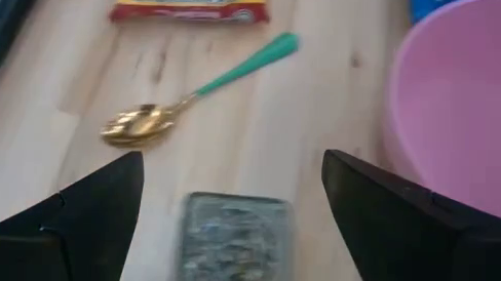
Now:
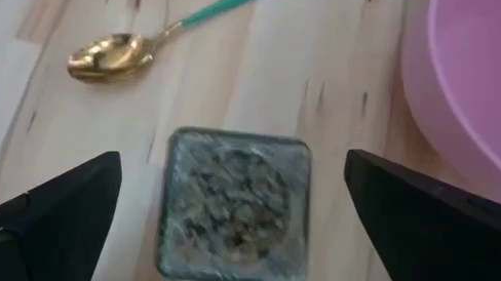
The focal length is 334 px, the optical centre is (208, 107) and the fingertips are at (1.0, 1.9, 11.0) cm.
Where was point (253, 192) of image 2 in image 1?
[250, 241]
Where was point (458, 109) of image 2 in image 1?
[415, 166]
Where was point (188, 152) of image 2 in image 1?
[199, 211]
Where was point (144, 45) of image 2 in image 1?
[165, 114]
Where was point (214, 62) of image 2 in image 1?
[224, 125]
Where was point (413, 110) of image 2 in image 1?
[392, 166]
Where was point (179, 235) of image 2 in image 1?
[195, 274]
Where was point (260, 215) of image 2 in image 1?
[256, 259]
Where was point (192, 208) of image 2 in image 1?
[205, 254]
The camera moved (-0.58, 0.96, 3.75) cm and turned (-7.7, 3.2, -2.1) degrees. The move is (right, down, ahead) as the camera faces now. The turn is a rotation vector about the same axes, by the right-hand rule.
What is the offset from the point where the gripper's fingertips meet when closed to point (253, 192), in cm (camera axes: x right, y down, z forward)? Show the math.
Match in image 1: (250, 241)
Lens distortion: small
Without the rotation = (250, 241) rotated by (7.7, -3.2, 2.1) degrees = (226, 192)
Disparity in x = 226 − 253 = -27 px
Pixels from centre = 226 − 208 = 18 px
Depth = (focal length × move right − pixels from centre × move ahead) ÷ disparity = (334 × (-0.58) − 18 × 3.75) ÷ (-27) = (-193.72 − 67.5) ÷ (-27) = -261.22 ÷ (-27) = 9.7 cm
Right of the camera = (x − centre x) × depth ÷ focal length = (253 − 208) × 9.7 ÷ 334 = 1.3 cm
Down from the camera = (y − centre y) × depth ÷ focal length = (192 − 107) × 9.7 ÷ 334 = 2.5 cm
Offset = (right, down, depth) − fingertips = (1.3, 2.5, 9.7) − (1.0, 1.9, 11.0) = (0.3, 0.6, -1.3) cm
Between the fingers? yes
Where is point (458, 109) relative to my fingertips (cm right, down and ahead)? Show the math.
Match in image 1: (415, 166)
Lens distortion: small
Without the rotation = (415, 166) rotated by (7.7, -3.2, 2.1) degrees = (386, 126)
Disparity in x = 386 − 458 = -72 px
Pixels from centre = 386 − 208 = 178 px
Depth = (focal length × move right − pixels from centre × move ahead) ÷ disparity = (334 × (-0.58) − 178 × 3.75) ÷ (-72) = (-193.72 − 667.5) ÷ (-72) = -861.22 ÷ (-72) = 12.0 cm
Right of the camera = (x − centre x) × depth ÷ focal length = (458 − 208) × 12.0 ÷ 334 = 9.0 cm
Down from the camera = (y − centre y) × depth ÷ focal length = (109 − 107) × 12.0 ÷ 334 = 0.1 cm
Offset = (right, down, depth) − fingertips = (9.0, 0.1, 12.0) − (1.0, 1.9, 11.0) = (8.0, -1.8, 1.0) cm
Between the fingers? no
